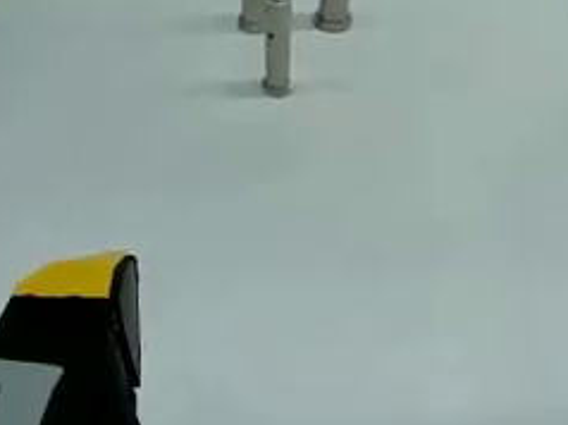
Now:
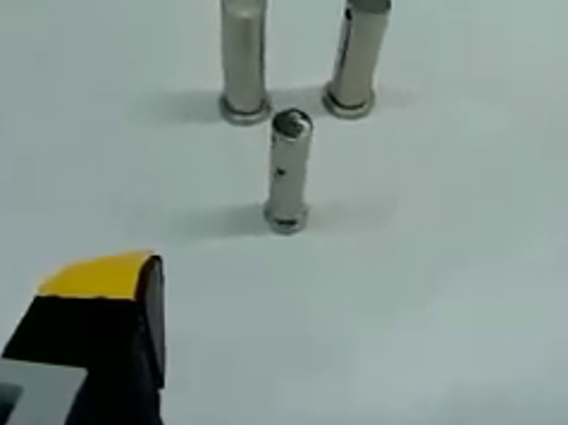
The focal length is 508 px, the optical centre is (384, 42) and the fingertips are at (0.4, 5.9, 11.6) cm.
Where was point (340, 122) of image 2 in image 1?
[325, 35]
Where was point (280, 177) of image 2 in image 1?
[271, 43]
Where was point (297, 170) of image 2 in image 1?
[282, 37]
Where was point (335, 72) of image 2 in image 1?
out of view
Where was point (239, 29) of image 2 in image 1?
out of view
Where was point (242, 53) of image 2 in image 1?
out of view
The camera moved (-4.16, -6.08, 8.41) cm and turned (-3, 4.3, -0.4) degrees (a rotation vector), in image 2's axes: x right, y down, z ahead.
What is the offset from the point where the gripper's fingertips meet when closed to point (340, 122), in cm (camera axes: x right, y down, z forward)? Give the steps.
Match in image 1: (325, 35)
Lens distortion: small
With the camera's turn undone = (325, 35) rotated by (3, -4.3, 0.4) degrees = (286, 8)
Shift in y = 8 - 122 = -114 px
Pixels from centre = 8 - 42 = -34 px
Depth = (focal length · move down - pixels from centre · move ahead) / shift = (508 · (-6.08) - (-34) · 8.41) / (-114) = (-3088.64 - (-285.94)) / (-114) = -2802.7 / (-114) = 24.6 cm
Right of the camera = (x - centre x) · depth / focal length = (340 - 384) · 24.6 / 508 = -2.1 cm
Down from the camera = (y - centre y) · depth / focal length = (122 - 42) · 24.6 / 508 = 3.9 cm
From the fingertips = (right, down, depth) - fingertips = (-2.1, 3.9, 24.6) - (0.4, 5.9, 11.6) = (-2.5, -2.0, 13.0) cm
Between the fingers? no
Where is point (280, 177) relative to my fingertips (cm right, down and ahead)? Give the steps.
Match in image 1: (271, 43)
Lens distortion: small
With the camera's turn undone = (271, 43) rotated by (3, -4.3, 0.4) degrees = (230, 15)
Shift in y = 15 - 177 = -162 px
Pixels from centre = 15 - 42 = -27 px
Depth = (focal length · move down - pixels from centre · move ahead) / shift = (508 · (-6.08) - (-27) · 8.41) / (-162) = (-3088.64 - (-227.07)) / (-162) = -2861.57 / (-162) = 17.7 cm
Right of the camera ≈ -3.8 cm
Down from the camera ≈ 4.9 cm
From the fingertips = (right, down, depth) - fingertips = (-3.8, 4.9, 17.7) - (0.4, 5.9, 11.6) = (-4.2, -1.0, 6.1) cm
Between the fingers? no
